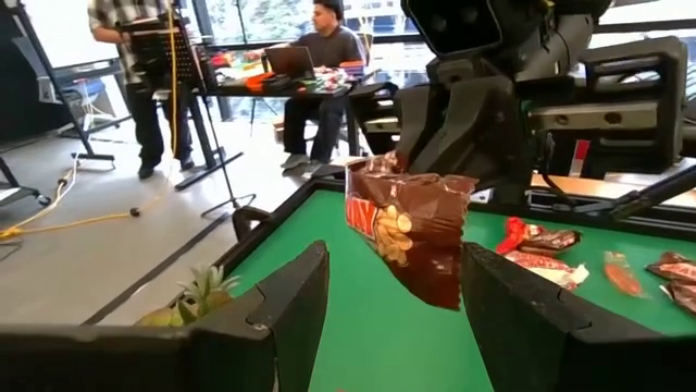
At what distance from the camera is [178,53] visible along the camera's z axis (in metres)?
2.054

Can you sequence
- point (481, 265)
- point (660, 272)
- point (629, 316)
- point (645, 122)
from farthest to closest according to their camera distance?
point (660, 272) → point (629, 316) → point (645, 122) → point (481, 265)

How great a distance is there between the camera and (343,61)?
220.3 centimetres

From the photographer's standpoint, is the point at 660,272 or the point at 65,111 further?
the point at 65,111

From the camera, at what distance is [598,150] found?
0.568ft

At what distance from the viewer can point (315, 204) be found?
2.171 feet

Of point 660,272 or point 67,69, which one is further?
point 67,69

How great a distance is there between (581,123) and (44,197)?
3589 millimetres

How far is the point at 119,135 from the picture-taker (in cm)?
386.0

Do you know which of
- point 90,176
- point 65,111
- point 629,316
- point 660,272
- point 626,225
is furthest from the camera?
point 65,111

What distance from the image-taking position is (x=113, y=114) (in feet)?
12.469

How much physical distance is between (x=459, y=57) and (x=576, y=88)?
0.064 meters

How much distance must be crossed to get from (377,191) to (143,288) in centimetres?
203.1

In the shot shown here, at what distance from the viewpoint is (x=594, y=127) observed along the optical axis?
0.528ft

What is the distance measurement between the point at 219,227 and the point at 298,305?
2338mm

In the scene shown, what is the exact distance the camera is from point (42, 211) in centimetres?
259.7

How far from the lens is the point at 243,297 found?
0.233 feet

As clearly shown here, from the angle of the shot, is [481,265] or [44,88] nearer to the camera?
[481,265]

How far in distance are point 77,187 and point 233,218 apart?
314.0cm

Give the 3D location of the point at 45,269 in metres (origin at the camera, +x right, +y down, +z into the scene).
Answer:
(-1.756, 0.402, 1.999)

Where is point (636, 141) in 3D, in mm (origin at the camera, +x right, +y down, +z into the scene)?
(132, -27, 161)

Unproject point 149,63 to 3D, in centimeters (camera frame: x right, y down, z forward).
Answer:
(-126.2, -84.9, 218.5)

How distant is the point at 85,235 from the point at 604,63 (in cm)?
284.7
